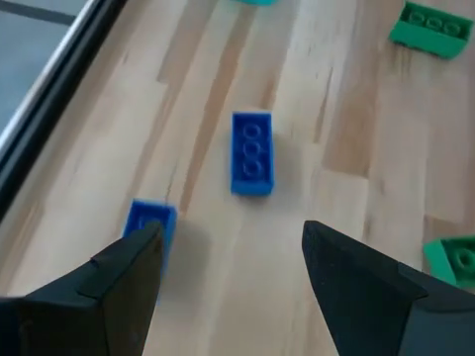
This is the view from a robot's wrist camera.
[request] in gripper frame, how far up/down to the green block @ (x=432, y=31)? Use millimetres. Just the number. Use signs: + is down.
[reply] -85
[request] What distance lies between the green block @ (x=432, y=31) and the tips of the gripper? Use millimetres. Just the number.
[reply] 310
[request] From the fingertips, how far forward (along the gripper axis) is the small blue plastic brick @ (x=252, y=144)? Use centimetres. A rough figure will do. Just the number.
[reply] 15
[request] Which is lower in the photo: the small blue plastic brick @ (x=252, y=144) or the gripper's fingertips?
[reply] the gripper's fingertips
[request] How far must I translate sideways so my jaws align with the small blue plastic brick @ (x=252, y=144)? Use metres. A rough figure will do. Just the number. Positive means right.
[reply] 0.02
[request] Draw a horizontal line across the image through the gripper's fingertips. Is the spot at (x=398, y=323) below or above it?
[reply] below
